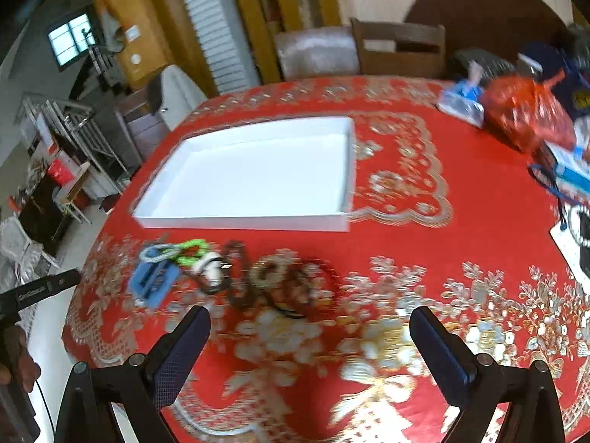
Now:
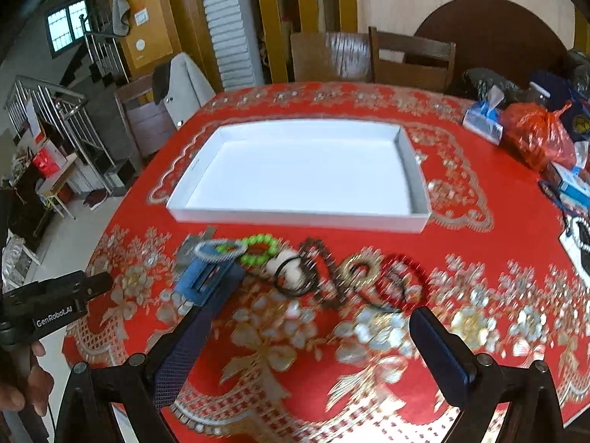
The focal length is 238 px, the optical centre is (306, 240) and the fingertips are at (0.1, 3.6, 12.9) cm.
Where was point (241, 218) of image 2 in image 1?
[186, 224]
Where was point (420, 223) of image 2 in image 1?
[338, 221]
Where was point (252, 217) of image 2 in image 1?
[194, 223]
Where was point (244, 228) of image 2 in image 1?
[188, 233]
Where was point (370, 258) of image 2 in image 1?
[280, 260]
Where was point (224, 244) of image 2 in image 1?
[168, 247]
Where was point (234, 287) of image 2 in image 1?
[171, 285]
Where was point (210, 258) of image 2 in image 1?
[149, 259]
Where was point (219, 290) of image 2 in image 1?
[161, 286]
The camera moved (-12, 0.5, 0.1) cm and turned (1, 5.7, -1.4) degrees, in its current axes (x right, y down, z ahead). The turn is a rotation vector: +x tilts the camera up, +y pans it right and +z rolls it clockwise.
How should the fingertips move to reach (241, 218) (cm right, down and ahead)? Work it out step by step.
Match in image 1: (186, 224)
Lens distortion: too large to triangulate
Estimated depth ≈ 28.4 cm
Right of the camera ≈ -8.0 cm
Down from the camera ≈ -2.8 cm
Offset = (right, down, depth) − fingertips = (-8.0, -2.8, 28.4) − (0.1, 3.6, 12.9) = (-8.1, -6.4, 15.5) cm
Would the fingertips close on that exact spot? no
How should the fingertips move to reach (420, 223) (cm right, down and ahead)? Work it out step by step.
Match in image 1: (338, 221)
Lens distortion: too large to triangulate
Estimated depth ≈ 25.0 cm
Right of the camera ≈ 13.0 cm
Down from the camera ≈ -2.0 cm
Offset = (right, down, depth) − fingertips = (13.0, -2.0, 25.0) − (0.1, 3.6, 12.9) = (12.9, -5.6, 12.1) cm
Would the fingertips close on that exact spot? no
